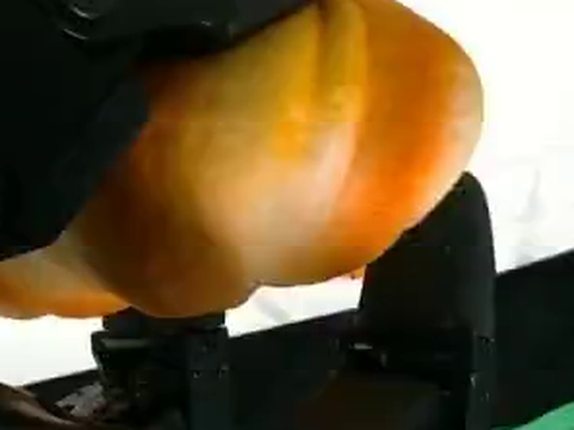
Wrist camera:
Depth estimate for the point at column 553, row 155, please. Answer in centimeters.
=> About 35.0 centimeters.
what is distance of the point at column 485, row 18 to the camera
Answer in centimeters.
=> Depth: 23.9 centimeters.
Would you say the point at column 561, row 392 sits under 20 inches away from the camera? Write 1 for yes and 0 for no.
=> 0
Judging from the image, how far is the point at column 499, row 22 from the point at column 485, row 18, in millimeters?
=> About 6 millimeters, straight-line.
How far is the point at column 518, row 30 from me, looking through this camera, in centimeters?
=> The depth is 24.7 centimeters.
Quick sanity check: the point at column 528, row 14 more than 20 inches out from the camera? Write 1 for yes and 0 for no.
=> 0
